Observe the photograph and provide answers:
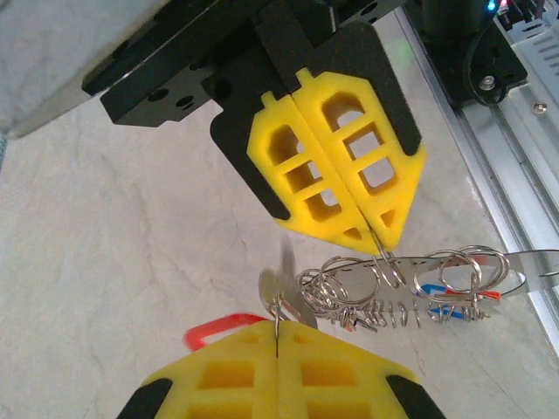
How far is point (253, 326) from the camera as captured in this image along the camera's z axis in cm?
8.5

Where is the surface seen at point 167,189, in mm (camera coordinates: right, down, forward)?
(-141, -27, 452)

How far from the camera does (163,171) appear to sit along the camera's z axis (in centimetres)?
46.8

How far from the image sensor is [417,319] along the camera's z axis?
0.946 ft

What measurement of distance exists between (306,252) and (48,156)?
50.1 cm

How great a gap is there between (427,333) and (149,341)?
11.23 inches

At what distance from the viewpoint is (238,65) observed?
93 mm

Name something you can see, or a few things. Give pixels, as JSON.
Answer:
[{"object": "keyring", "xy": [393, 284]}]

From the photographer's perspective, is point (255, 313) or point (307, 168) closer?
point (307, 168)

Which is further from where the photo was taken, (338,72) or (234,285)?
(234,285)

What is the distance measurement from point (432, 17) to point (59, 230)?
0.55 meters

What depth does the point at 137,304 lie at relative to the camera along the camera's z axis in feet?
1.32

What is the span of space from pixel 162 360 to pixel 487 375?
11.95 inches

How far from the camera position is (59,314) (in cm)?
44.1

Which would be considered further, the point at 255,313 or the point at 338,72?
the point at 255,313

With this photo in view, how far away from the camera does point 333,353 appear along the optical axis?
72 mm

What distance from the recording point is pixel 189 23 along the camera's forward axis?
0.09 m

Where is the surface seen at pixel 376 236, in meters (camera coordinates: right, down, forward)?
(0.033, 0.009, 0.112)
